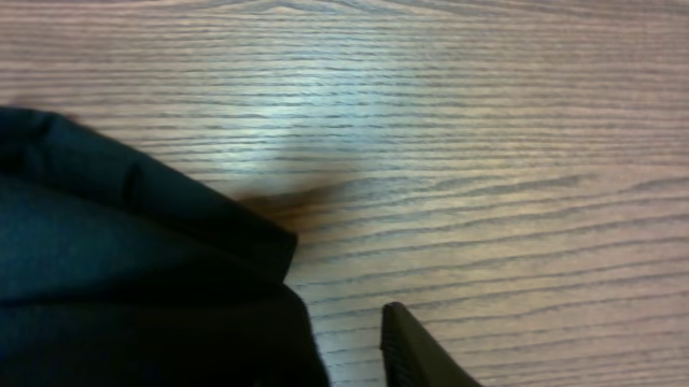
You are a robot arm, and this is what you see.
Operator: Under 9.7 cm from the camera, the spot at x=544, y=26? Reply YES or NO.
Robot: NO
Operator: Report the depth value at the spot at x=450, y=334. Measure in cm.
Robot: approx. 18.0 cm
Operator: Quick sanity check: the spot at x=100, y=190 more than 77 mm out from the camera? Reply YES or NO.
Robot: YES
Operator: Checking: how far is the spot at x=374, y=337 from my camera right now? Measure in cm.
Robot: approx. 17.7 cm
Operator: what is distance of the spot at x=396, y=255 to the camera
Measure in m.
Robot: approx. 0.175 m
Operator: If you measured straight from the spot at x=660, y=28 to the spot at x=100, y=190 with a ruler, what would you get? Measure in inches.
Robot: approx. 11.4 in
